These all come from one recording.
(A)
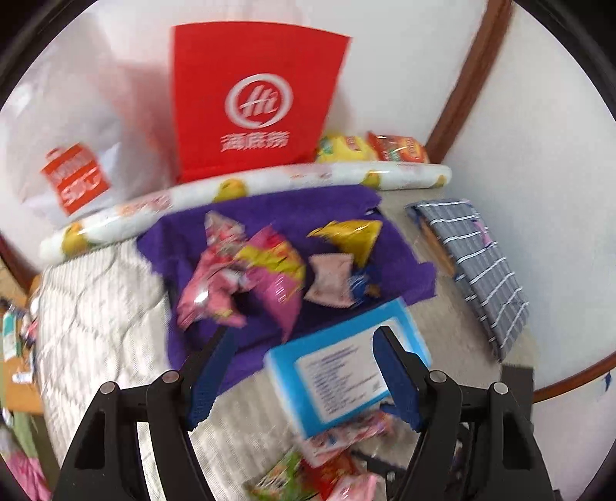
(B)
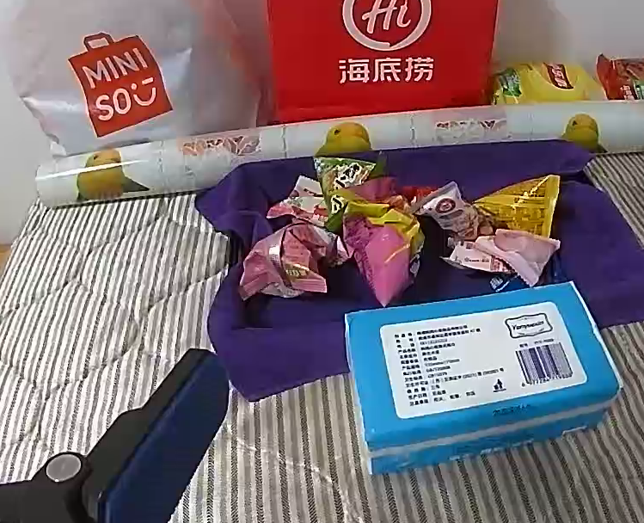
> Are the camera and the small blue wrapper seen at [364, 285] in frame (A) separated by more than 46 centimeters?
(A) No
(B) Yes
A
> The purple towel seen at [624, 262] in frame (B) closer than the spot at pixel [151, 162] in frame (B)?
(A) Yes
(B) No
A
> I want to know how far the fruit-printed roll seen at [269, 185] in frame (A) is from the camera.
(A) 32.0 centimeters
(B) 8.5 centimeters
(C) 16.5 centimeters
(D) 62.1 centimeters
A
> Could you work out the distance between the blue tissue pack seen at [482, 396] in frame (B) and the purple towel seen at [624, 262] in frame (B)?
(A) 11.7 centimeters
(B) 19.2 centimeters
B
